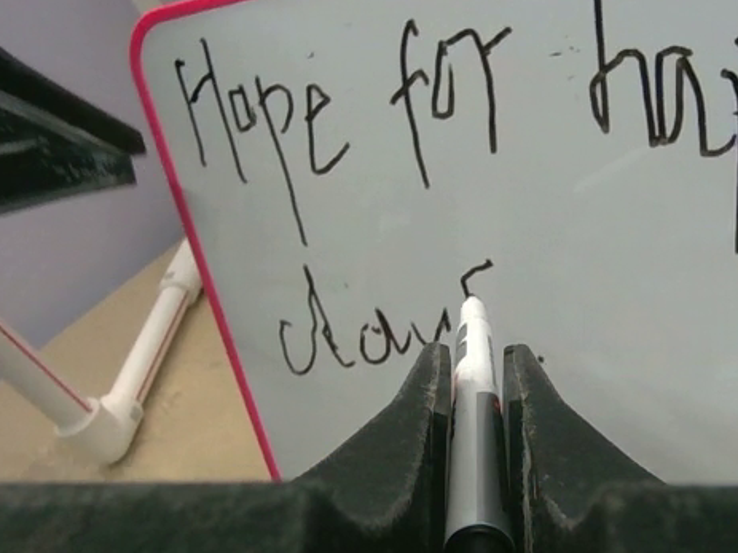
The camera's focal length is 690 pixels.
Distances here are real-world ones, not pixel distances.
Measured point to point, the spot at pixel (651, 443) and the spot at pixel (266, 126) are 0.21 meters apart.
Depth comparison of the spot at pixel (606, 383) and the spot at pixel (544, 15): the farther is the spot at pixel (606, 383).
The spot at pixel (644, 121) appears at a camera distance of 0.23 meters.
